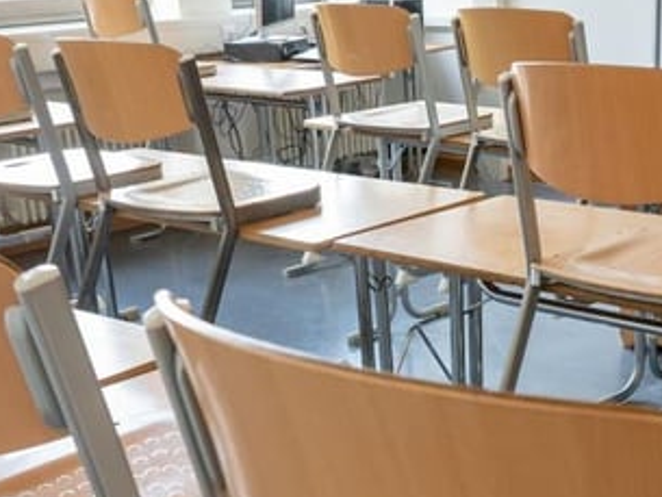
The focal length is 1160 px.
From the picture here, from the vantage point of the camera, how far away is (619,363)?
11.6 ft

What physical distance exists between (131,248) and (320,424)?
474cm

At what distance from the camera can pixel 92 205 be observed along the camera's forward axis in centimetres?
297

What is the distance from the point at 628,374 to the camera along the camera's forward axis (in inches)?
135

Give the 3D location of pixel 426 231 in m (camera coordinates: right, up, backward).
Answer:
(0.20, 0.04, -2.36)

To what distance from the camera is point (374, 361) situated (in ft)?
10.2

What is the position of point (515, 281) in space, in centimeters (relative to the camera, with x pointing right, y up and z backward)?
(33, -6, -203)

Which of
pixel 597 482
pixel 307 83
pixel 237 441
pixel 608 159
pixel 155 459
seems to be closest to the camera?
pixel 597 482

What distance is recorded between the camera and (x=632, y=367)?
3474mm

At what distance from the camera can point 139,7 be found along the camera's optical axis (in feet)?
17.2

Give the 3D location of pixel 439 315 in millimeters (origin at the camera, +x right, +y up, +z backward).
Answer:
(345, -214, -3666)

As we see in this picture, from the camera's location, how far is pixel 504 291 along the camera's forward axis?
254 centimetres

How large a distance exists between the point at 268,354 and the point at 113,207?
7.30 feet

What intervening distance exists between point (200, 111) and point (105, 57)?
45cm

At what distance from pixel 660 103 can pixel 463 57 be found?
1.81 m

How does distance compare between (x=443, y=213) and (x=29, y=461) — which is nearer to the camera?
(x=29, y=461)

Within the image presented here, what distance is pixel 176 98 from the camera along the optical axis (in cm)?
289

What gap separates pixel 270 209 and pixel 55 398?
1.65m

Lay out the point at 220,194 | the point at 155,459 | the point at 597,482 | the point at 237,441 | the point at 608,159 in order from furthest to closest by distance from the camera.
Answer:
the point at 220,194
the point at 608,159
the point at 155,459
the point at 237,441
the point at 597,482

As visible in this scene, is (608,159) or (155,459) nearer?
(155,459)

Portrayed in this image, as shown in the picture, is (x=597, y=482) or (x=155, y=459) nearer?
(x=597, y=482)

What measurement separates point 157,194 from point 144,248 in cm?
254

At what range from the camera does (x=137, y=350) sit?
175cm
